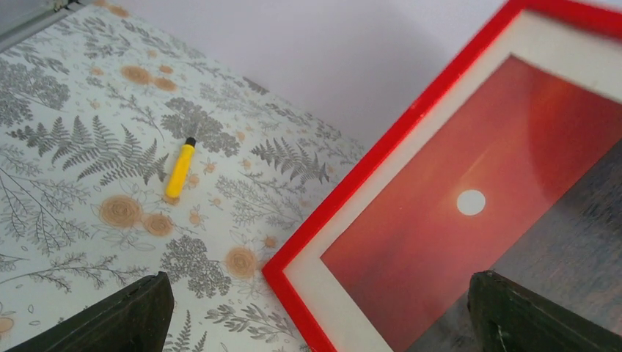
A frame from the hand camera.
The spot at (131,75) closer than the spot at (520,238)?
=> no
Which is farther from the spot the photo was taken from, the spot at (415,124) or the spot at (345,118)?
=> the spot at (345,118)
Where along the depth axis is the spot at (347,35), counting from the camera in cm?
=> about 56.6 centimetres
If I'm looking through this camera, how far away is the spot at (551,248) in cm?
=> about 25.8 centimetres
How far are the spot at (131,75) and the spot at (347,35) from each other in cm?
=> about 36.0 centimetres
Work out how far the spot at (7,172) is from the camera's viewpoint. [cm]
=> about 30.5 centimetres
